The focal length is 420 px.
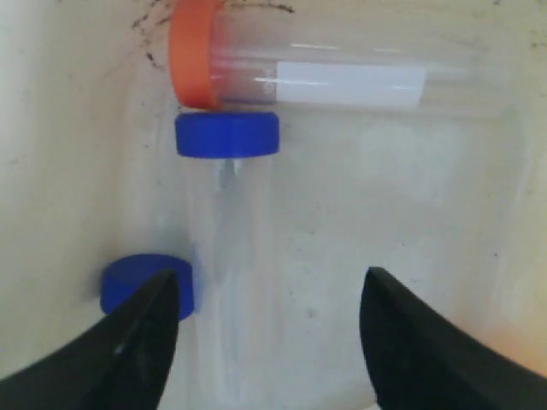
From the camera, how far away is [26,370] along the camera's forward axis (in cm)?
6.8

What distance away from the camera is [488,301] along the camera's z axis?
15.9cm

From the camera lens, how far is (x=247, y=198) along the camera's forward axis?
161 millimetres

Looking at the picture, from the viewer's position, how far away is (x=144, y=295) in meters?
0.096

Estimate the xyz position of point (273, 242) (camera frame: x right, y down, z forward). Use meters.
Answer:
(0.000, 0.022, 0.164)

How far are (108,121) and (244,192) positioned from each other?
0.057m

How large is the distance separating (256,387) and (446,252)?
0.094m

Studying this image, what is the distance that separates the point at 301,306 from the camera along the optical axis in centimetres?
16.7

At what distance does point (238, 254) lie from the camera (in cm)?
16.6

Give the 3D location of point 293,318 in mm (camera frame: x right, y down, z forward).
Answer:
(8, 53, 168)

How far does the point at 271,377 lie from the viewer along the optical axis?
0.174 meters

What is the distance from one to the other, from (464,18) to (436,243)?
7.9 cm

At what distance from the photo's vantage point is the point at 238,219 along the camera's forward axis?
0.163 meters

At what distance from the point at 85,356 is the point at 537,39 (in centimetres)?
15.9

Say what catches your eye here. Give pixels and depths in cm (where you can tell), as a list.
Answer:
- blue-capped tube (228, 197): 16.2 cm
- labelled orange-capped tube (300, 77)
